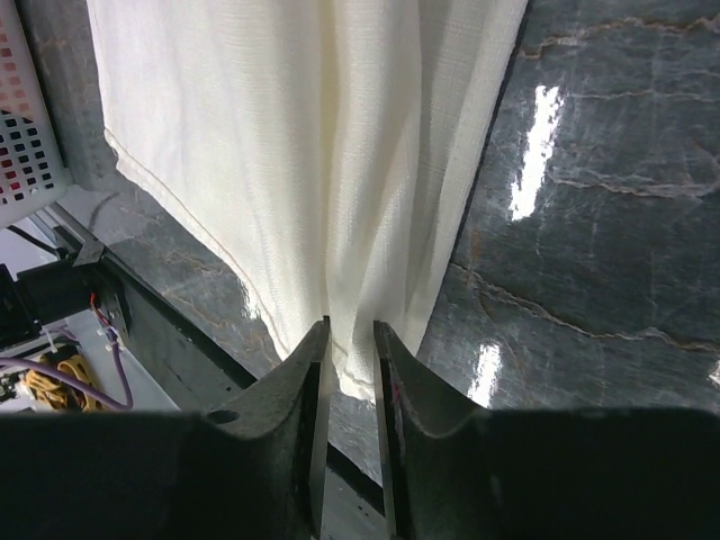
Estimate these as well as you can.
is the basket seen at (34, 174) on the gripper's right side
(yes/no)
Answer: No
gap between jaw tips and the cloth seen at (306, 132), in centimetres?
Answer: roughly 7.7 centimetres
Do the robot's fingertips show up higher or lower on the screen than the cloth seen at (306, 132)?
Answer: In the image, the robot's fingertips appear lower than the cloth seen at (306, 132).
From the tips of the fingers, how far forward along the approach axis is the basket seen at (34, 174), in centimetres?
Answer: Around 24.5 centimetres to go.
